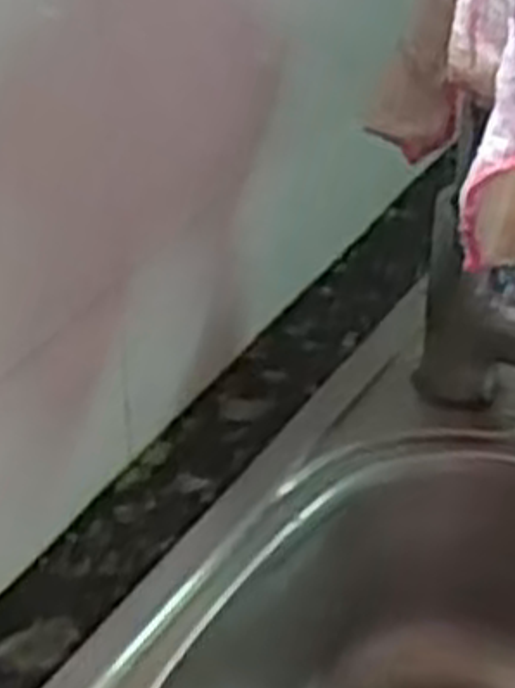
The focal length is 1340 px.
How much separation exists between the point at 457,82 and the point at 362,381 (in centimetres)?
22.3

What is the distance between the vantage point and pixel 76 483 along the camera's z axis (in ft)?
2.26

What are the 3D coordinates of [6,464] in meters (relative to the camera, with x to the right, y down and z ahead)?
(-0.127, 0.060, 0.677)

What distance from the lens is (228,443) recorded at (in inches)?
27.10

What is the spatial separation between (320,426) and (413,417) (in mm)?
51

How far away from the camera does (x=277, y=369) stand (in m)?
0.73

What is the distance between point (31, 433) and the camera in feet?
2.21

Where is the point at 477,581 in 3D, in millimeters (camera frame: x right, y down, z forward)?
(116, 124, 704)

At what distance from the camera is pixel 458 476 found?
67.1 centimetres

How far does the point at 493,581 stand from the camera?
0.70 meters

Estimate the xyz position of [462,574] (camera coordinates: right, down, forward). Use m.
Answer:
(0.107, 0.121, 0.705)

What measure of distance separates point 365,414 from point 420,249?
14.2cm

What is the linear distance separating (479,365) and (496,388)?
16 millimetres

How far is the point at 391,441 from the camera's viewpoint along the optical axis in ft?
2.24

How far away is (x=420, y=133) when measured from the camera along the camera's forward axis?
60.8cm

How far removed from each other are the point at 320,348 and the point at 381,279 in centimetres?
7.2

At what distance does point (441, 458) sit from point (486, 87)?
214mm

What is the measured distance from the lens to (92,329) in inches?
25.99
